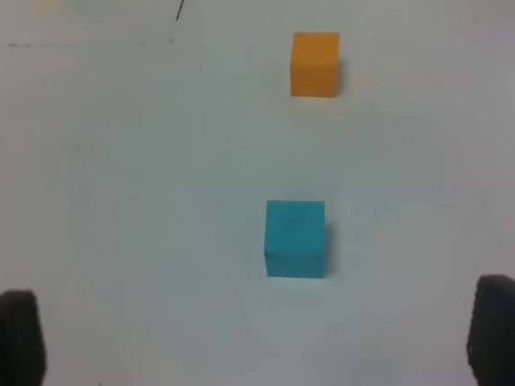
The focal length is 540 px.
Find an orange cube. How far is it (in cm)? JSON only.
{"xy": [315, 64], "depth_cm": 45.8}
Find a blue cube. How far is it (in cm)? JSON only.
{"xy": [295, 238], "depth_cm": 35.8}
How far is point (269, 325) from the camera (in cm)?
36.2
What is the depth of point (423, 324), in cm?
35.7
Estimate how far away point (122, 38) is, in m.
0.557
